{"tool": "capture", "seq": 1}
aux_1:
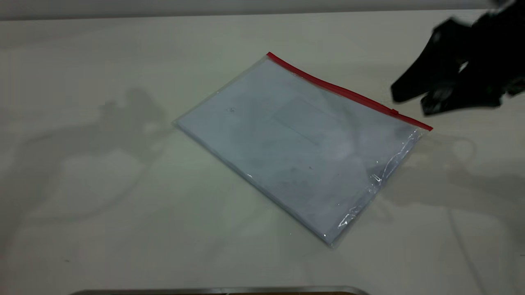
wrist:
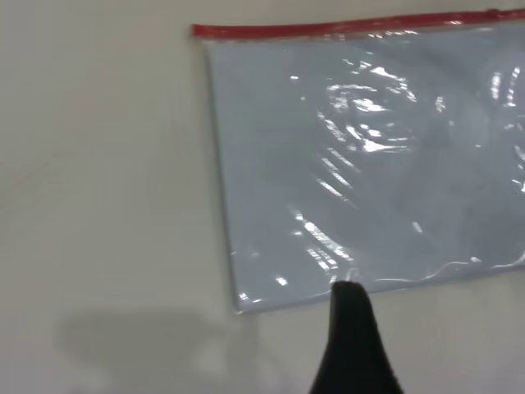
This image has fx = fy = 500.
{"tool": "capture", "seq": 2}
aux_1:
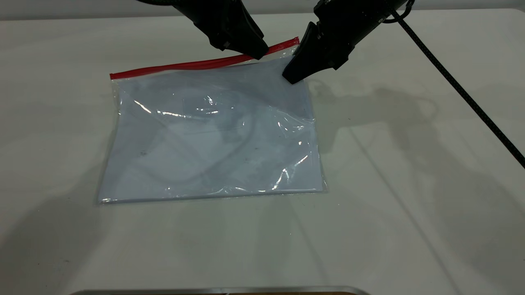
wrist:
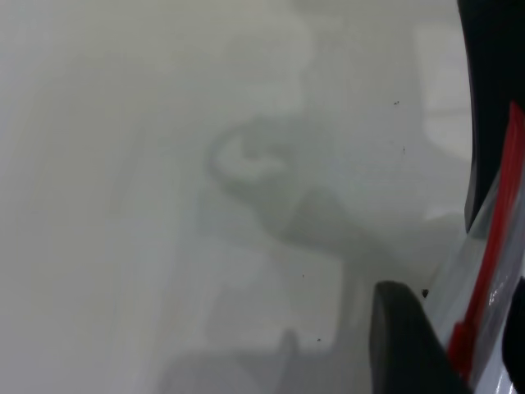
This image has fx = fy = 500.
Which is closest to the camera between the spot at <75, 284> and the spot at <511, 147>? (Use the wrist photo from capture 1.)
That's the spot at <75, 284>.

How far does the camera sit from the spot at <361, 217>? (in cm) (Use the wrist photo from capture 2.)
Estimated at 26.6 cm.

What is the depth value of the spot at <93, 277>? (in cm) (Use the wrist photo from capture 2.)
Maybe 25.4 cm.

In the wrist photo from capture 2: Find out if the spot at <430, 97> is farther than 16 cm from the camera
Yes

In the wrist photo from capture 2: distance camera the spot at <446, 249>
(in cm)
Somewhere near 26.2 cm.

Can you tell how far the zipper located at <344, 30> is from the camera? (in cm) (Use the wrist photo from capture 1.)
Roughly 42.0 cm from the viewpoint.

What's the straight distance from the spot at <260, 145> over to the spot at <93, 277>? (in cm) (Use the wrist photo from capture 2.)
They're about 11.2 cm apart.

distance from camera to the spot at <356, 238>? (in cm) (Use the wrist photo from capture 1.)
Its depth is about 39.8 cm.

